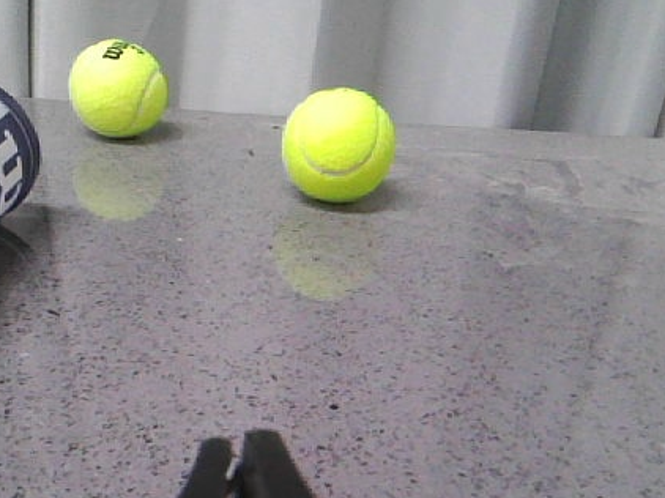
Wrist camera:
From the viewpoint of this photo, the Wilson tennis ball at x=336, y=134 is 43.1 cm away.
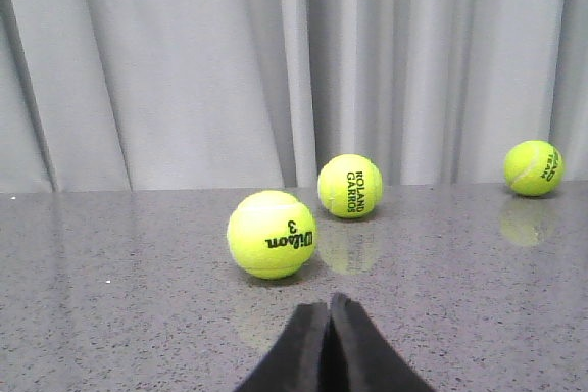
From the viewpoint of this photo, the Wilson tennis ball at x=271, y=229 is 35.8 cm away.
